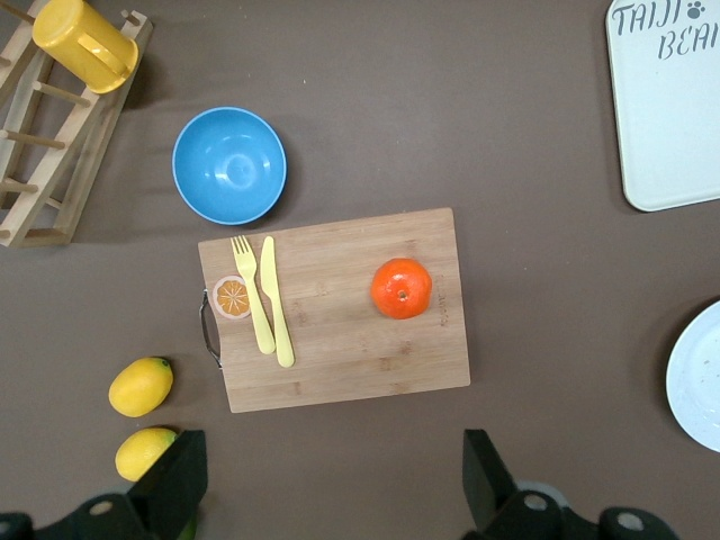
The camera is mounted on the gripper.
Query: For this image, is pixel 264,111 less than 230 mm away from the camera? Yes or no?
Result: no
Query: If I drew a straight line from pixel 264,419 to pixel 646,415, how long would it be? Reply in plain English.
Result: About 528 mm apart.
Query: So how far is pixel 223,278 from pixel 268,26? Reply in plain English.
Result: It's about 320 mm.
